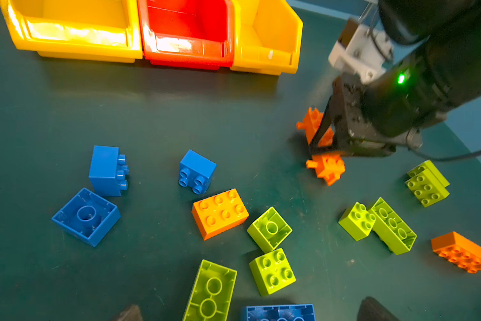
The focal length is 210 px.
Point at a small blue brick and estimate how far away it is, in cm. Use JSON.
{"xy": [197, 167], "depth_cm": 20.9}
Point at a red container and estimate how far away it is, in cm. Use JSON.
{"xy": [187, 19], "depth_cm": 37.1}
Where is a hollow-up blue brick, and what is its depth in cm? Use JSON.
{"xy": [89, 215], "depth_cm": 17.7}
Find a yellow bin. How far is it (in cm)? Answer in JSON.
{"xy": [49, 25], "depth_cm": 21.9}
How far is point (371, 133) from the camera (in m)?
0.198
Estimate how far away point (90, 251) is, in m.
0.176
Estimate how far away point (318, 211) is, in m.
0.273
